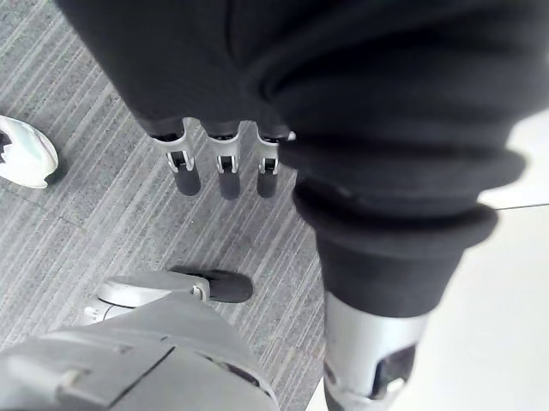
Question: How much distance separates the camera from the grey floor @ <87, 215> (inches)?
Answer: approximately 20.8 inches

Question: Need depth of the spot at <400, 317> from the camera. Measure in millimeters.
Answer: approximately 68 millimeters

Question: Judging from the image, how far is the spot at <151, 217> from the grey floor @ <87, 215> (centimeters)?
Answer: approximately 12.2 centimeters

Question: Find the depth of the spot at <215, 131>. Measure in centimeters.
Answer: approximately 15.4 centimeters

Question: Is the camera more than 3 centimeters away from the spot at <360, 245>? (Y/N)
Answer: Y

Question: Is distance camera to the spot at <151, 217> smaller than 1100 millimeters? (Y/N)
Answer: Y

